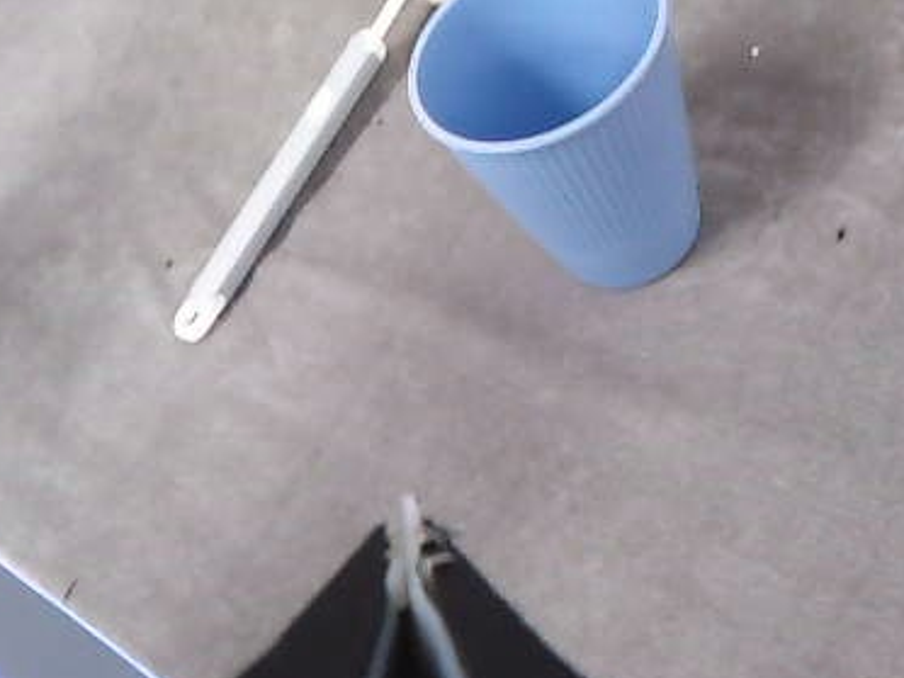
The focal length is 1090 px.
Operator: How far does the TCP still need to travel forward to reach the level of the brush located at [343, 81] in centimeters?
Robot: 39.9 cm.
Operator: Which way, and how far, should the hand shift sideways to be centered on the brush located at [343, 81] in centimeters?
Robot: 2.9 cm to the left.
